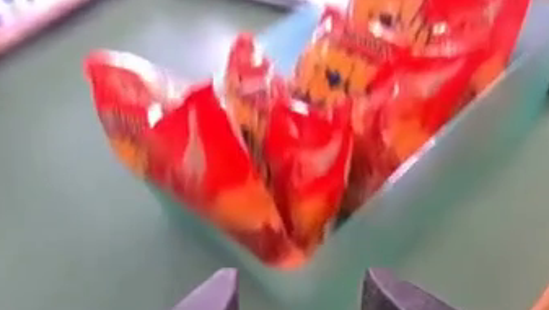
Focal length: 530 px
Prompt: Need the closer of pixel (507, 56) and pixel (106, 18) to the camera.
Response: Pixel (507, 56).

Prompt: Need the closer of pixel (445, 271) and pixel (269, 2) to the camera.
Response: Pixel (445, 271).

Prompt: Need the closer of pixel (548, 103) and pixel (108, 93) to the camera.
Response: Pixel (108, 93).

Prompt: Please estimate how far pixel (445, 271) lies from pixel (507, 56). (in mm)
Response: 156 mm.

Prompt: distance from camera to pixel (175, 144)? (in mm)
Response: 273 mm.

